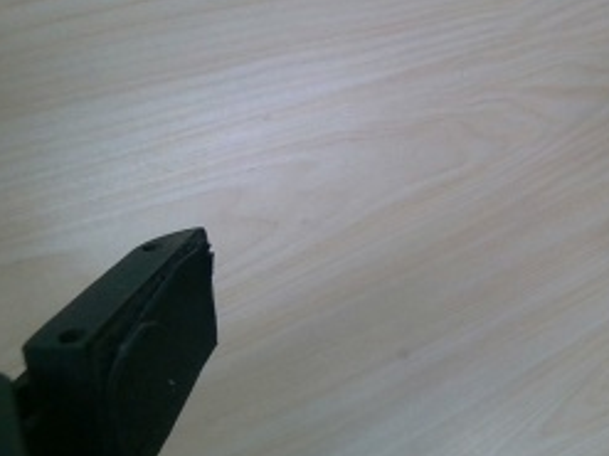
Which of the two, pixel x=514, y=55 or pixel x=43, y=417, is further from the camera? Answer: Pixel x=514, y=55 is farther.
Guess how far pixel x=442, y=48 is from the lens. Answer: That's 295 millimeters.
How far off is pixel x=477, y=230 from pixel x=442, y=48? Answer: Looks like 105 millimeters.
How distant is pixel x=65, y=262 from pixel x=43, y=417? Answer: Roughly 185 millimeters in a straight line.
